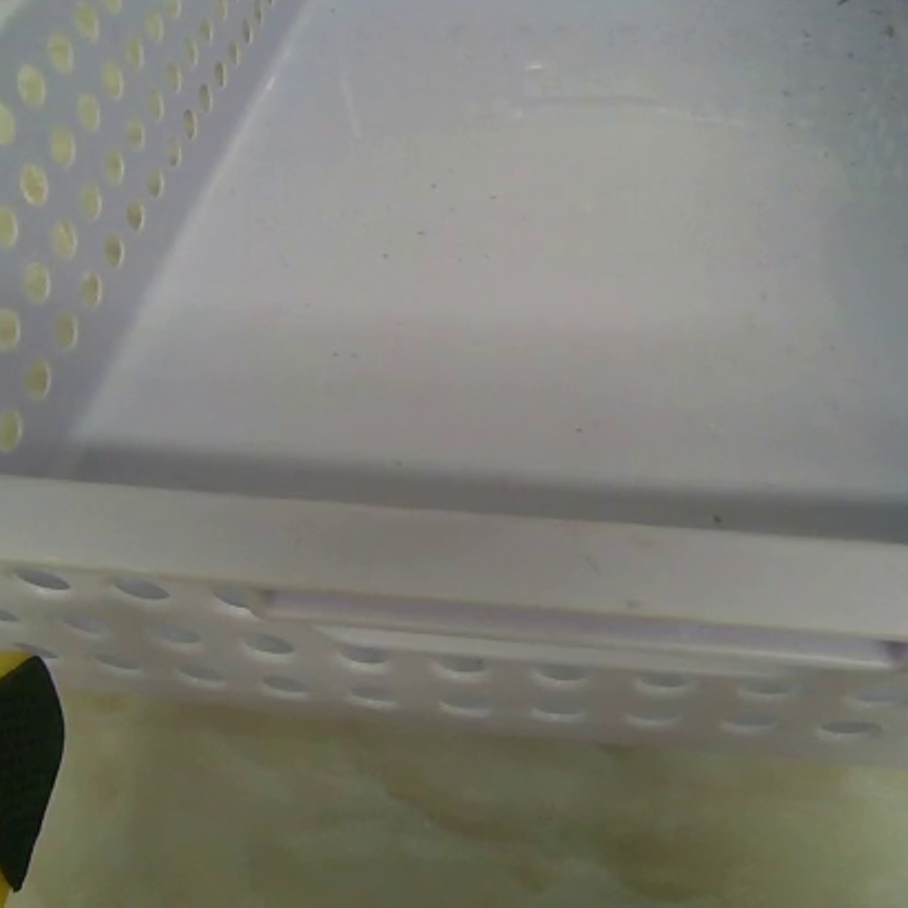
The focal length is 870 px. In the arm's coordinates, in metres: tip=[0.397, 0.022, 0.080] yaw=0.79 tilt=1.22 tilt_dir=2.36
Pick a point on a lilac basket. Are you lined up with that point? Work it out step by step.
Lilac basket: pixel (515, 577)
Going straight down, the gripper lands at: (487, 878)
Gap right in the picture ≈ 0.004 m
Gap up in the picture ≈ 0.008 m
Picture right, in the arm's axes = (cos(yaw), sin(yaw)) = (cos(0.79), sin(0.79)) = (0.704, 0.710)
Picture up, in the arm's axes = (-sin(yaw), cos(yaw)) = (-0.710, 0.704)
Move = gap right × picture right + gap up × picture up = 0.004 × (0.704, 0.710) + 0.008 × (-0.710, 0.704) = (-0.003, 0.008) m
Target = tip + move = (0.397, 0.022) + (-0.003, 0.008) = (0.394, 0.030) m
Length of the move = √((-0.003)² + 0.008²) = 0.009 m
Lined up (within 0.02 m)? 0.009 < 0.02, so yes
